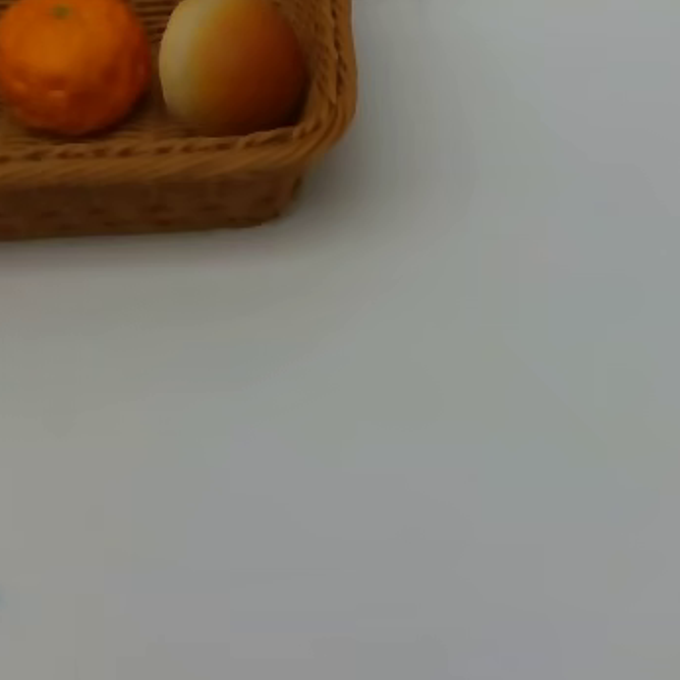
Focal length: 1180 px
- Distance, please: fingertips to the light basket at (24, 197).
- Around 421 millimeters, I'd say.
